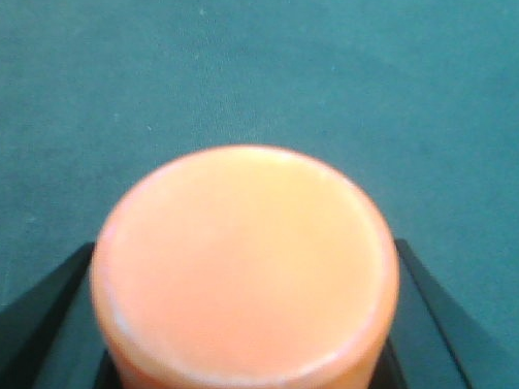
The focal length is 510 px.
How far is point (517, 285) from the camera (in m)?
0.403
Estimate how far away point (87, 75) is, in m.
0.553
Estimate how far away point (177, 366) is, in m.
0.066
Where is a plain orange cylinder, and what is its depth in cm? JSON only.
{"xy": [245, 269], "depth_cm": 7.7}
